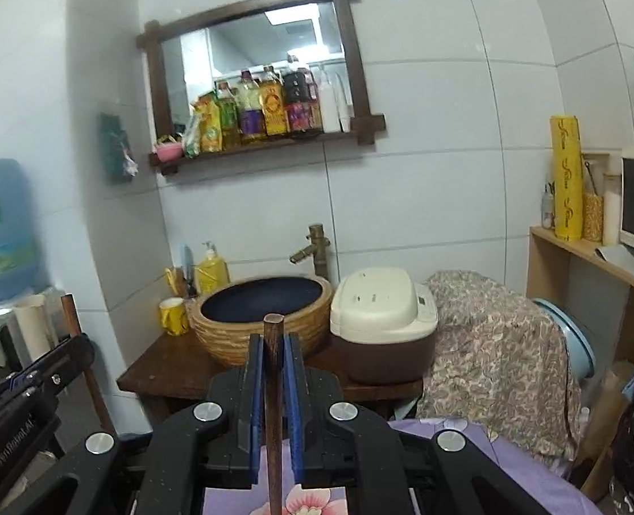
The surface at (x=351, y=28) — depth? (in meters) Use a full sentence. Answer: In this image, the depth of the surface at (x=351, y=28) is roughly 0.915 meters.
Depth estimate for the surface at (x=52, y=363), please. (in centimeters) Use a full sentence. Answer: From the viewpoint of this photo, the surface at (x=52, y=363) is 13.3 centimeters away.
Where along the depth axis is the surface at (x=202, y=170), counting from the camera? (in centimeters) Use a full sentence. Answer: The distance from the camera to the surface at (x=202, y=170) is 110.7 centimeters.
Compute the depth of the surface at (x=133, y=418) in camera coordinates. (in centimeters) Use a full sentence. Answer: The surface at (x=133, y=418) lies at roughly 91.9 centimeters from the camera.
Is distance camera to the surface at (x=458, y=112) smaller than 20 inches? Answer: no
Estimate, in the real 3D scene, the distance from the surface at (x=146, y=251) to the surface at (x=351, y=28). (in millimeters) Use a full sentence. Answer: The Euclidean distance from the surface at (x=146, y=251) to the surface at (x=351, y=28) measures 974 millimeters.
